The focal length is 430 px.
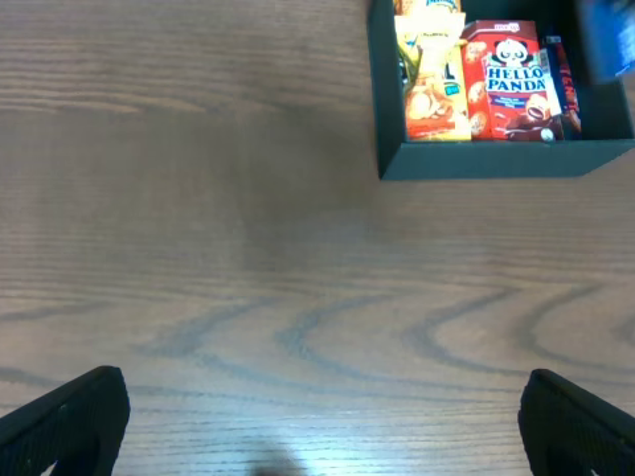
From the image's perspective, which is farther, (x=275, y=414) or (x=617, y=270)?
(x=617, y=270)

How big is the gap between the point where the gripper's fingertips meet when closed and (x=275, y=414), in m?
0.282

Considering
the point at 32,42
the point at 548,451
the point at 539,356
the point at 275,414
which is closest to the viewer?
the point at 548,451

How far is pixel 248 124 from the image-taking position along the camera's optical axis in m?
0.410

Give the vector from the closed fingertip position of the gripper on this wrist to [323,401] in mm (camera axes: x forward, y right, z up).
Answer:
(261, 5, -102)

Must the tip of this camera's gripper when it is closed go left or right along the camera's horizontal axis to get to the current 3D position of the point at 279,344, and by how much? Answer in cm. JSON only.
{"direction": "left", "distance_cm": 3.2}

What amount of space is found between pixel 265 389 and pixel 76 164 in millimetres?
264

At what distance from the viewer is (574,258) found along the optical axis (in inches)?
15.70

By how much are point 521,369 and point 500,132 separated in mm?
208

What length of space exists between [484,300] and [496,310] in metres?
0.013

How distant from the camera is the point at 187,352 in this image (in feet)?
1.178

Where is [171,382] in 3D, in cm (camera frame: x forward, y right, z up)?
(35.3, -12.0, -11.9)

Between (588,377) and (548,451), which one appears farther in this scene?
(588,377)

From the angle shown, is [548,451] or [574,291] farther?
[574,291]

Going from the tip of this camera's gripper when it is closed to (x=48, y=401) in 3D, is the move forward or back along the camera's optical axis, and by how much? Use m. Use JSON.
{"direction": "back", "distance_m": 0.021}

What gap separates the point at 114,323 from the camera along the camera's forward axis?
1.185 ft

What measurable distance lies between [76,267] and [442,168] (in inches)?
13.01

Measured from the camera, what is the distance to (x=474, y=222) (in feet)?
1.316

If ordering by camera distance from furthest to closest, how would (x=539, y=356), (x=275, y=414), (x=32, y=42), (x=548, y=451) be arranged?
1. (x=32, y=42)
2. (x=539, y=356)
3. (x=275, y=414)
4. (x=548, y=451)

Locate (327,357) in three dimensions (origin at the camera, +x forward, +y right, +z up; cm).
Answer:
(36.5, 0.8, -10.2)

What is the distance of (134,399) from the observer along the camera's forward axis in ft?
1.142

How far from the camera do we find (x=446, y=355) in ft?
1.218

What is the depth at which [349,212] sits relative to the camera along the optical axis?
1.299 feet

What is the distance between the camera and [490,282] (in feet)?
1.276

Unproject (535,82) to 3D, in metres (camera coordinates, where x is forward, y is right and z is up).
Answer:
(0.386, 0.197, 0.141)

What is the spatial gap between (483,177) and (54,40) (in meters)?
0.437

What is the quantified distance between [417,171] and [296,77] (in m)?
0.154
